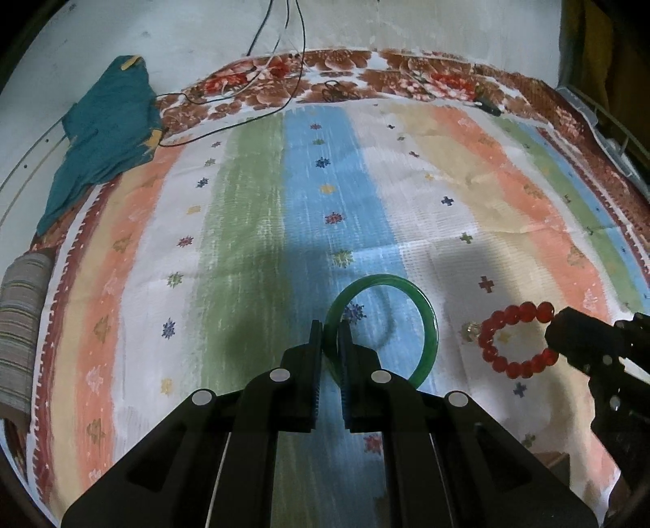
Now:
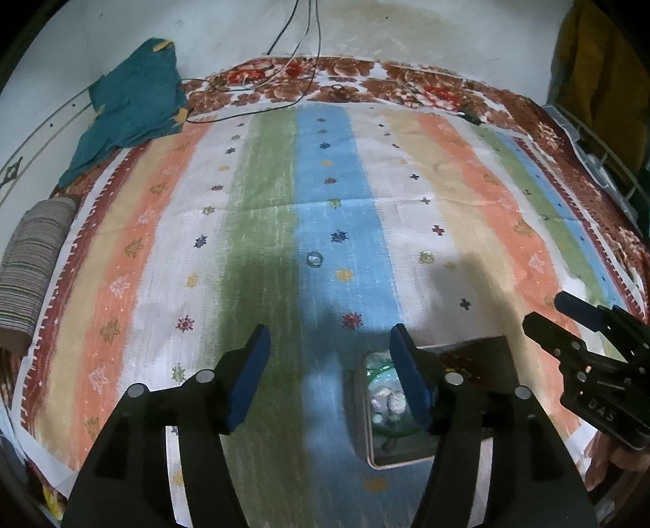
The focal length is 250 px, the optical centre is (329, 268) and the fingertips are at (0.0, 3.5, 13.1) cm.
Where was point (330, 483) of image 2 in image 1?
out of view
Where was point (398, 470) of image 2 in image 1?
out of view
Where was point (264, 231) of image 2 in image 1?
[247, 311]
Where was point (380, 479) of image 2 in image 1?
out of view
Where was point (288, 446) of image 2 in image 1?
out of view
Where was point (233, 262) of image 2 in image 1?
[211, 366]
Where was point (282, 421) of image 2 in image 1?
out of view
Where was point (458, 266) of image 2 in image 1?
[513, 336]
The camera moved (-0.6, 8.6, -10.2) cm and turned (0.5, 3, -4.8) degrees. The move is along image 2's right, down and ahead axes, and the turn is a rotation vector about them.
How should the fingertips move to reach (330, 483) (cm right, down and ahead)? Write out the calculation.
Match in image 1: out of view, so can't triangulate
Depth: about 15.9 cm
Right of the camera: about 0.1 cm
Down from the camera: about 18.9 cm
From the fingertips = (right, down, depth) - fingertips = (0.1, 18.9, 15.9) - (0.0, 3.5, 13.1) = (0.1, 15.4, 2.8) cm
Between the fingers? no
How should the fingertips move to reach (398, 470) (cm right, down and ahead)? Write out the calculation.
Match in image 1: out of view, so can't triangulate
Depth: about 16.6 cm
Right of the camera: about 6.3 cm
Down from the camera: about 18.4 cm
From the fingertips = (right, down, depth) - fingertips = (6.3, 18.4, 16.6) - (0.0, 3.5, 13.1) = (6.3, 14.9, 3.5) cm
Between the fingers? no
